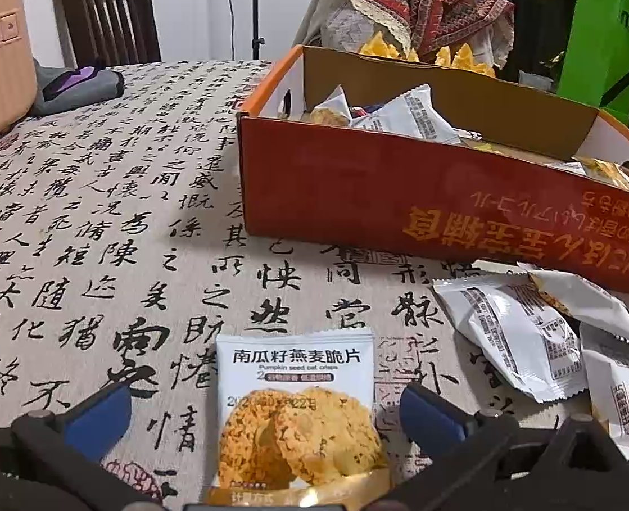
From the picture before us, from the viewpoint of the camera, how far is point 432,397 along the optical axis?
0.400 feet

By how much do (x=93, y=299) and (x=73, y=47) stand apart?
73.9 centimetres

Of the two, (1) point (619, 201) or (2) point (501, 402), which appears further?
(1) point (619, 201)

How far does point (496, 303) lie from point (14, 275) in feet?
0.840

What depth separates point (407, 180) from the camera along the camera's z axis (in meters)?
0.200

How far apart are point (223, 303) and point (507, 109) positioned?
0.347m

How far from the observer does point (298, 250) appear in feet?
0.747

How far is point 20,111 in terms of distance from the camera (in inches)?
14.74

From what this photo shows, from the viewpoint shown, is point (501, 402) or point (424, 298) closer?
point (501, 402)

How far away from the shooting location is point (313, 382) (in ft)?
0.487

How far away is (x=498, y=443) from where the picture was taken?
81mm

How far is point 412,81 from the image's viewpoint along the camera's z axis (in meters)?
0.376

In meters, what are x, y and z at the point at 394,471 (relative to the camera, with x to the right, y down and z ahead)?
(0.030, 0.075, 0.133)

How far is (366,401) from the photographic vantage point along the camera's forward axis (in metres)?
0.144

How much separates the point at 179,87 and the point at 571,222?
45.8 centimetres

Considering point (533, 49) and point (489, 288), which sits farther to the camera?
point (533, 49)

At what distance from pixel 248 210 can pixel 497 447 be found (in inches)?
6.95

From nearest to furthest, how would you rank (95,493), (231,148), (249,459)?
1. (95,493)
2. (249,459)
3. (231,148)

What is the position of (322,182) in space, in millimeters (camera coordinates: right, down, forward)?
(4, -36, 207)

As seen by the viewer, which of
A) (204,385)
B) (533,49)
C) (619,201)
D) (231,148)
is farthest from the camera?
(533,49)

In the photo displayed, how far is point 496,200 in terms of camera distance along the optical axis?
199 millimetres

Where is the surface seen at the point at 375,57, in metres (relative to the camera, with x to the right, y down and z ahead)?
(0.062, -0.188, 0.367)

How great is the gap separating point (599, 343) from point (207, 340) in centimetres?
17.6
